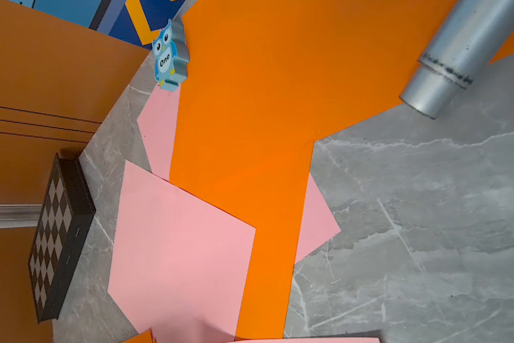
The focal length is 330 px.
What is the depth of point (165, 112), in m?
0.44
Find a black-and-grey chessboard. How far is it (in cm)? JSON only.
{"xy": [67, 214], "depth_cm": 59.6}
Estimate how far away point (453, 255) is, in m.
0.20
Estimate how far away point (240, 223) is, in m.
0.33
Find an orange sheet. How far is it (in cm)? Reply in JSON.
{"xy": [311, 29], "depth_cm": 27.6}
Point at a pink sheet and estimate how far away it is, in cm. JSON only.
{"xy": [180, 258], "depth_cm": 39.7}
